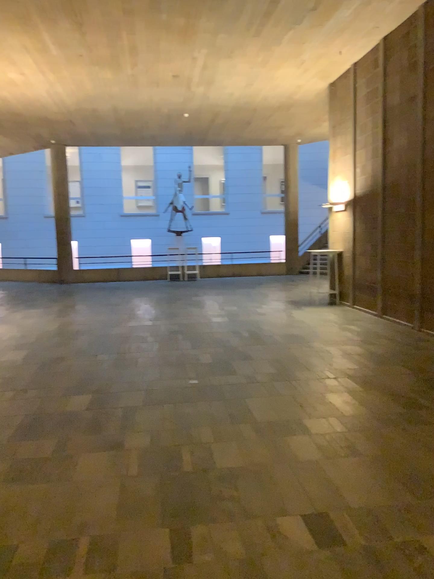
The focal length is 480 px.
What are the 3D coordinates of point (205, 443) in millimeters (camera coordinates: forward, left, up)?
(3566, 77, -1190)

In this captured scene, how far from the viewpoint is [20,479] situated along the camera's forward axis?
309 centimetres

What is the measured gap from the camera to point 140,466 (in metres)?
3.22

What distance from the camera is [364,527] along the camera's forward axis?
2523 millimetres

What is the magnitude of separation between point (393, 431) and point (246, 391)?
1.47 metres

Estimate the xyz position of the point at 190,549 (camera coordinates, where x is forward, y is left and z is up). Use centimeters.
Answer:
(238, 13, -132)

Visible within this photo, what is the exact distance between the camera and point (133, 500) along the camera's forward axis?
111 inches

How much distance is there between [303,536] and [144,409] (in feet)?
6.89

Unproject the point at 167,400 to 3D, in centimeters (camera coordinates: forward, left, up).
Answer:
(448, 46, -109)

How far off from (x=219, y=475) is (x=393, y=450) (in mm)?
1273

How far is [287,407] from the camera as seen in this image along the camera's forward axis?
4.27 metres

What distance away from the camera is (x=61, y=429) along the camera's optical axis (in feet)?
12.6

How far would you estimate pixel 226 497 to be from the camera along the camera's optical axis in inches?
111

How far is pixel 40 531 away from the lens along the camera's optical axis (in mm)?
2547

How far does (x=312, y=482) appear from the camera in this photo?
2.98 m
